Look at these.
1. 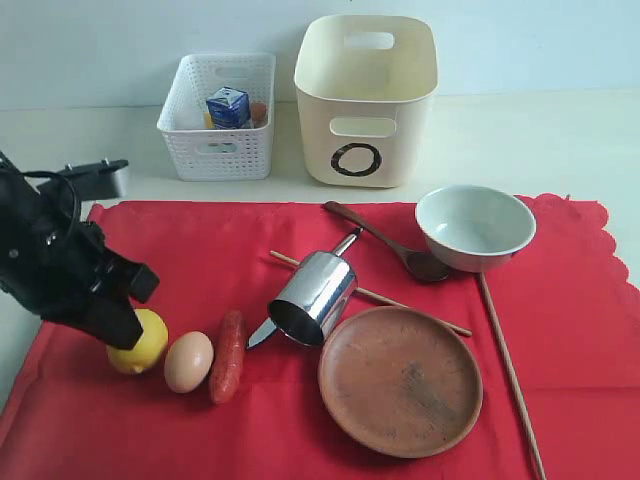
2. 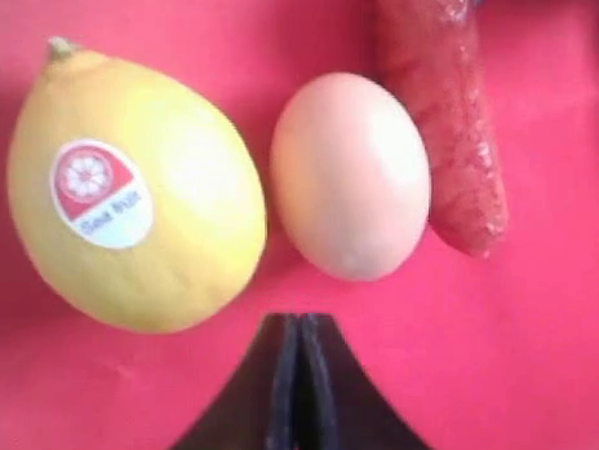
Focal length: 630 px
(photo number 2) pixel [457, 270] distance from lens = 8.6in
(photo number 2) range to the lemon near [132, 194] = 4.9in
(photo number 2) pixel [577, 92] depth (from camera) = 8.4in
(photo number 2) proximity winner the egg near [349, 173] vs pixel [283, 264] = the egg near [349, 173]
